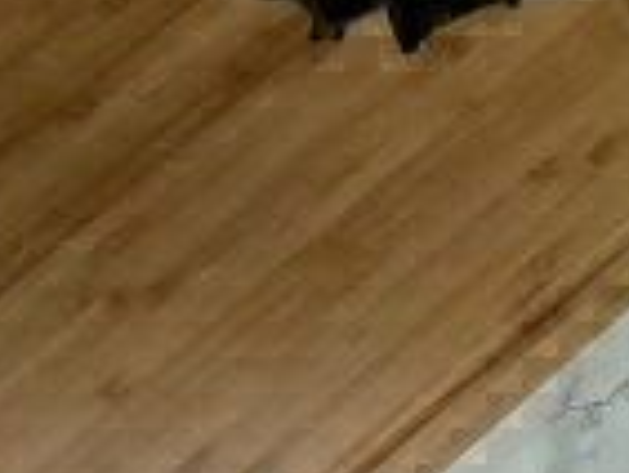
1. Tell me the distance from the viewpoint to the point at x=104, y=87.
46.0 cm
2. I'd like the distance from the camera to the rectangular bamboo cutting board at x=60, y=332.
44.2 cm
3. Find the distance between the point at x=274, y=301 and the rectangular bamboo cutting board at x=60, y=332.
7.1 cm
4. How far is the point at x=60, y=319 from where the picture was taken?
44.3 cm
